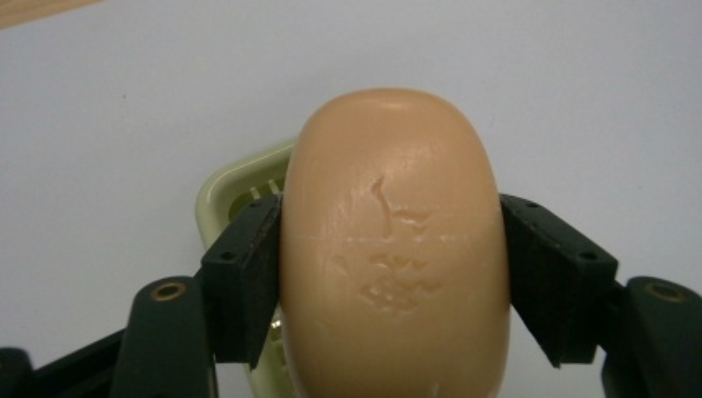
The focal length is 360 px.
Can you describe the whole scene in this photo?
A dark gripper holds a rounded peach bar of soap with a worn engraved mark on its face. Behind it, a pale green slotted dish sits on a plain white surface. A small patch of something wood-coloured shows in the top left corner.

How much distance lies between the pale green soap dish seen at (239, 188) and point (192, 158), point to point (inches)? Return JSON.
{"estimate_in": 2.1}

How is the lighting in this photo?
The lighting is soft and somewhat dim, with faint highlights on the rounded object in front.

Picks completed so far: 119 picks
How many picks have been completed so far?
So far, 119 picks have been completed.

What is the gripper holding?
A peach bar of soap.

